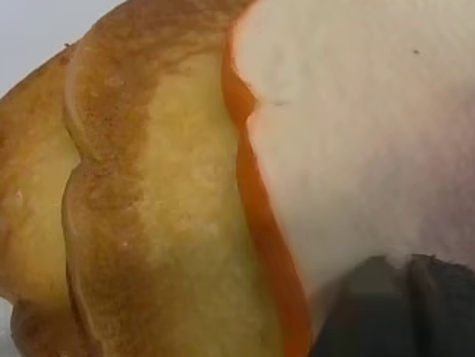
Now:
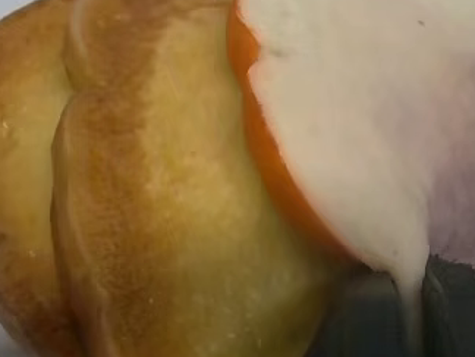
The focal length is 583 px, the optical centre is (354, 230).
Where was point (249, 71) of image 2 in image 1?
[246, 117]
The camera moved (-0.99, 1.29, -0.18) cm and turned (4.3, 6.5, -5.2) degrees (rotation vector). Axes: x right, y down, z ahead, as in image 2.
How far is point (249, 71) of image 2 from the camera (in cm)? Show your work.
In image 1: (246, 117)
Lens distortion: small
With the camera's turn undone = (246, 117) rotated by (-4.3, -6.5, 5.2) degrees = (187, 147)
Shift in y = 147 − 71 = 76 px
Pixels from centre = 147 − 230 = -83 px
Depth = (focal length × move down − pixels from centre × move ahead) / shift = (583 × 1.29 − (-83) × (-0.18)) / 76 = (752.07 − 14.94) / 76 = 737.13 / 76 = 9.7 cm
